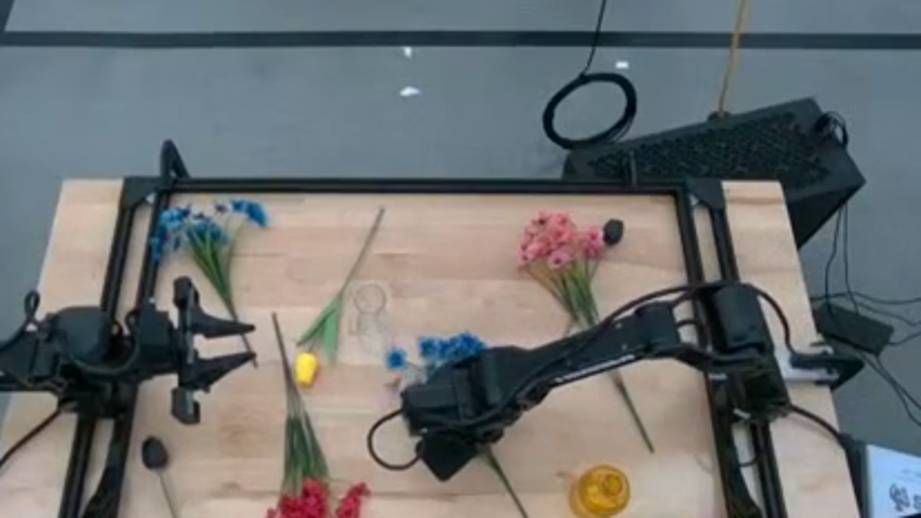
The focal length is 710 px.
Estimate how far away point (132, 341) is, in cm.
85.9
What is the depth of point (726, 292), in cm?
70.2
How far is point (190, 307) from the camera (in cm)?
89.7
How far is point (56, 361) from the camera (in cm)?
83.4
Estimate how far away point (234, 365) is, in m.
0.873
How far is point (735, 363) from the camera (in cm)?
68.7
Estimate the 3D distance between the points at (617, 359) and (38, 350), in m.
0.674
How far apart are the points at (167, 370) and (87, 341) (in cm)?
11.0
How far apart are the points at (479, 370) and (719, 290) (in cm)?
26.2
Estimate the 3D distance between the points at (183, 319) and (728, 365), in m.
0.624
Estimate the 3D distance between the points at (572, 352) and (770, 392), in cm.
32.1
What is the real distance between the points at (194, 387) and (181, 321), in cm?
8.6
